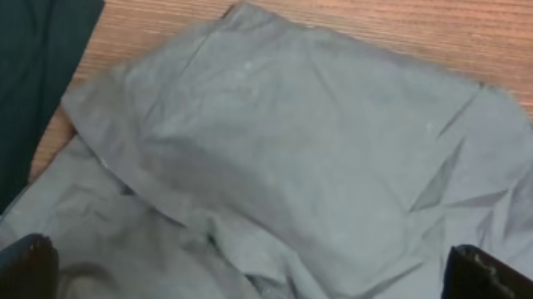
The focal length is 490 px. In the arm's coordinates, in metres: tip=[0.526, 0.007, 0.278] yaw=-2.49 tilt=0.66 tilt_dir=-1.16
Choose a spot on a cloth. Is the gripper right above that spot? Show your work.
Cloth: pixel (287, 157)
Spot straight below the gripper: (183, 200)
Error right in the picture ≈ 0.078 m
Error up in the picture ≈ 0.031 m
Picture right, in the arm's axes = (cos(yaw), sin(yaw)) = (cos(-2.49), sin(-2.49)) = (-0.795, -0.606)
Picture up, in the arm's axes = (-sin(yaw), cos(yaw)) = (0.606, -0.795)
Move = error right × picture right + error up × picture up = 0.078 × (-0.795, -0.606) + 0.031 × (0.606, -0.795) = (-0.043, -0.072) m
Target = tip + move = (0.526, 0.007) + (-0.043, -0.072) = (0.483, -0.065) m
Distance to move = √((-0.043)² + (-0.072)²) = 0.084 m
Lined up (within 0.02 m)? 0.084 ≥ 0.02, so no
